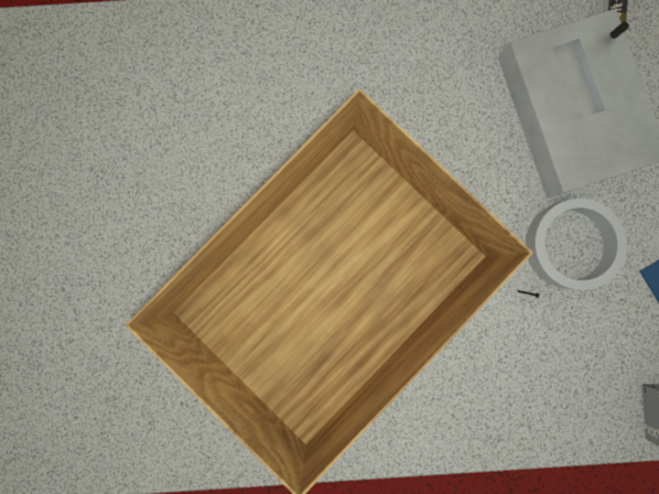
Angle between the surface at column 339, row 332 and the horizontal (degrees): 0
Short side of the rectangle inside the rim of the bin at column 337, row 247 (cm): 20.0
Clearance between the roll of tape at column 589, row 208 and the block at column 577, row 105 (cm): 0.9
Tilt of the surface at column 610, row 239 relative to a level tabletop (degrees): 90
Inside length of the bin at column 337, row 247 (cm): 27.9
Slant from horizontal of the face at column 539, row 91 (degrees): 0
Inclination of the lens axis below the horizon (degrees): 87
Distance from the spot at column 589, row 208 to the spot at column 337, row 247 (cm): 26.7
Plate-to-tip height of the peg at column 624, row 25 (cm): 1.7
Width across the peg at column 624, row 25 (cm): 0.9
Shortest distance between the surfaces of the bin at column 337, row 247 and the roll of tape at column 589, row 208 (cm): 4.3
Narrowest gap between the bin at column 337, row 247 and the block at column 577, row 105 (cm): 9.3
